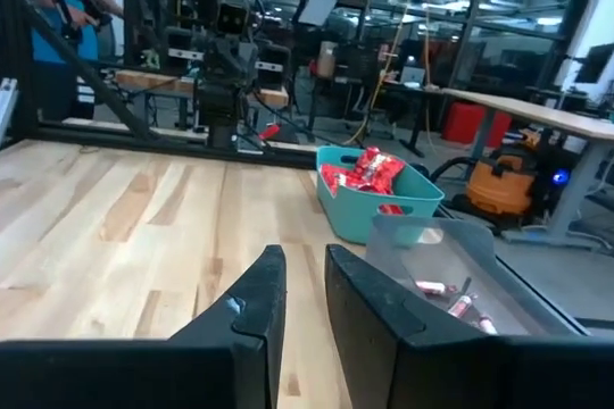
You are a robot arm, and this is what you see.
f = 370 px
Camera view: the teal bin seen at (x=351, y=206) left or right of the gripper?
Right.
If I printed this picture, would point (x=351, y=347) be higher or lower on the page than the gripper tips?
Lower.
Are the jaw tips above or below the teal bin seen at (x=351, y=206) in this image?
Below.
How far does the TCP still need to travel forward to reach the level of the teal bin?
0.337 meters.
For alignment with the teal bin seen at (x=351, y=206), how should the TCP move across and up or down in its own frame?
Right by 0.083 meters / down by 0.111 meters.
